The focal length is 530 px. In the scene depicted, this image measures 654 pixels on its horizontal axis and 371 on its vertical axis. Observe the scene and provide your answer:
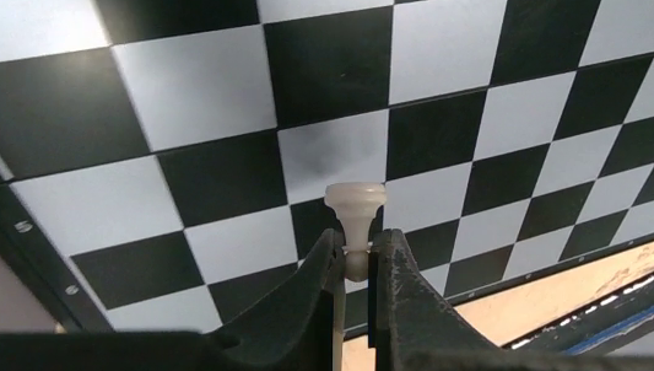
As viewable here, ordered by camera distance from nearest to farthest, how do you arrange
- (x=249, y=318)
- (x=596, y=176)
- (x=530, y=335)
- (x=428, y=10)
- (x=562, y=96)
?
(x=249, y=318), (x=428, y=10), (x=562, y=96), (x=596, y=176), (x=530, y=335)

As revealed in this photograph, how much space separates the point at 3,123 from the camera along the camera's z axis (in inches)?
4.86

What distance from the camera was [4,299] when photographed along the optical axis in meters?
0.155

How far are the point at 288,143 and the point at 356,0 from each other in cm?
4.5

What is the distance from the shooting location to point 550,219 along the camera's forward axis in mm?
221

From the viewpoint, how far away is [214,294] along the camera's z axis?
0.194 m

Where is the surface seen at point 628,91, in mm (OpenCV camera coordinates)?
(106, -33, 171)

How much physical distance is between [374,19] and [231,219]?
7.6 centimetres

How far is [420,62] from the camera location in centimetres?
13.8

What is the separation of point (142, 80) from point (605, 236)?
0.226 meters

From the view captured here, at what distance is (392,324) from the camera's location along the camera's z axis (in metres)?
0.081

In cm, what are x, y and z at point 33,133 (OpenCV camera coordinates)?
(-6.5, -1.2, 12.7)

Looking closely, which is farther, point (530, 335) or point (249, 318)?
point (530, 335)

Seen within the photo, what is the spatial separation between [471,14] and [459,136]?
4.5cm

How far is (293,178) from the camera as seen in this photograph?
160mm

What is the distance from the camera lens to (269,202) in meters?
0.165

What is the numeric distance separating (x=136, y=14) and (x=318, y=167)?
6.7 centimetres

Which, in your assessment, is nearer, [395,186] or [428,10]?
[428,10]

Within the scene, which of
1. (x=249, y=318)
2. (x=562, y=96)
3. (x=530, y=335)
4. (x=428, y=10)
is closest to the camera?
(x=249, y=318)

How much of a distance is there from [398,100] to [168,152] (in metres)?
0.062

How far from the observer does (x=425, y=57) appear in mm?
137

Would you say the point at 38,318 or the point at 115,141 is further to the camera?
the point at 38,318

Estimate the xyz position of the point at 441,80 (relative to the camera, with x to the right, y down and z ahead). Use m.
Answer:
(0.032, -0.030, 0.145)
